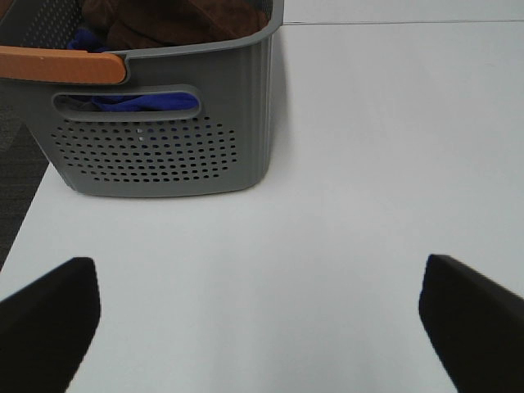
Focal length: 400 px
How far to the side of the end effector does the towel at <181, 20> lie?
(a) 86mm left
(b) 86mm right
(a) 86mm left
the depth at the towel at <181, 20>?
(a) 474mm
(b) 1379mm
(c) 2352mm
(d) 808mm
(a) 474mm
which way in the cam pic up or down so the jaws face the towel at <181, 20>
(a) down
(b) up
(b) up
